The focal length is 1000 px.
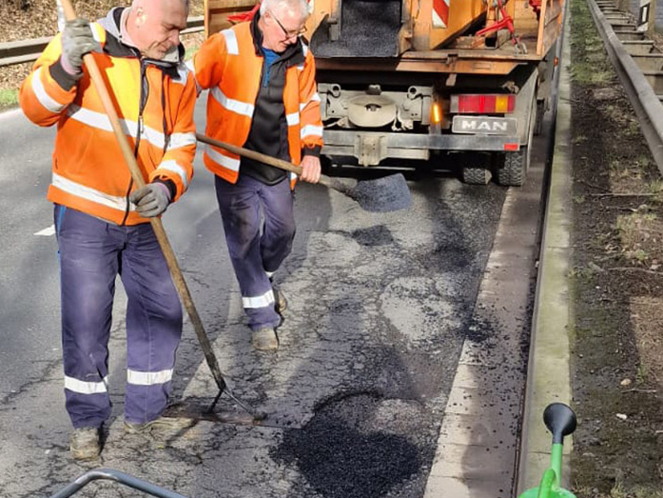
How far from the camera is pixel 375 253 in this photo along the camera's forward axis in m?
6.95

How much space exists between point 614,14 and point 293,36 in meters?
16.4

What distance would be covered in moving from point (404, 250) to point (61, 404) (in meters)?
3.11

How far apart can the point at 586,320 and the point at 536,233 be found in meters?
2.58

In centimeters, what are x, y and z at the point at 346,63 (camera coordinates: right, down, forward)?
(12, -149, 798)

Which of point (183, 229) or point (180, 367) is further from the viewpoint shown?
point (183, 229)

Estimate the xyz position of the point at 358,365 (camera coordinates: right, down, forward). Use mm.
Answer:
(133, 583, 5061)

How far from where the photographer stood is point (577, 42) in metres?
22.1

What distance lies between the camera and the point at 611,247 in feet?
20.8

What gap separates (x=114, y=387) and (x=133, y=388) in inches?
22.2

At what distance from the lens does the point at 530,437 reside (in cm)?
357

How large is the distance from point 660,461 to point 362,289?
2845mm

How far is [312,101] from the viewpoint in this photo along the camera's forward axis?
17.8 ft

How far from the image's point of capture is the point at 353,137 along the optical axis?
817 centimetres

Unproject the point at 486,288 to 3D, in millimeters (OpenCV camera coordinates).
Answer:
(960, 246, 6243)

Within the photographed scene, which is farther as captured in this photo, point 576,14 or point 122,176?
point 576,14

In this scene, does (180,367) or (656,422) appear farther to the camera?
(180,367)

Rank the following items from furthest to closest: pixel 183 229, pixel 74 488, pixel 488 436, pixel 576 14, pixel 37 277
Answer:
1. pixel 576 14
2. pixel 183 229
3. pixel 37 277
4. pixel 488 436
5. pixel 74 488

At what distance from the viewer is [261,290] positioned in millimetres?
5299

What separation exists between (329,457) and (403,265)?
2.73 m

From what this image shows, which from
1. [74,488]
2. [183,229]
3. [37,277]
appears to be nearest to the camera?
[74,488]

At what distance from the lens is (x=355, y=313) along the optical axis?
19.0ft

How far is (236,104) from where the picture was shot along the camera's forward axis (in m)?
5.18
